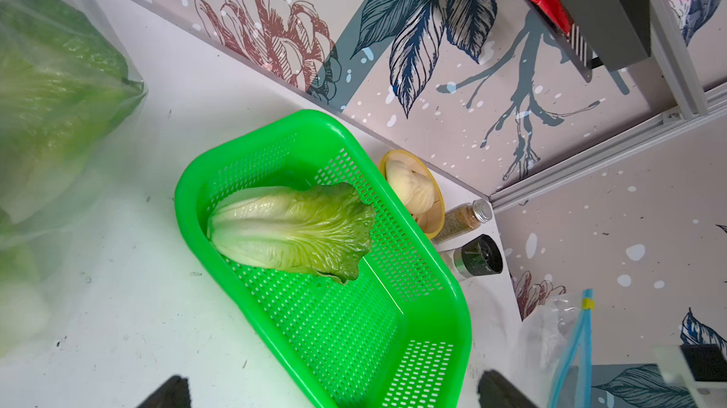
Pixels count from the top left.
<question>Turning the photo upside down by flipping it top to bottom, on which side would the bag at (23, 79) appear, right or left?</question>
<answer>left</answer>
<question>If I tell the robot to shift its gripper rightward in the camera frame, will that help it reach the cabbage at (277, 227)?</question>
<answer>no</answer>
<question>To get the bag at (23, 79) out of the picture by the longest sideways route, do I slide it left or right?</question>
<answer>right</answer>
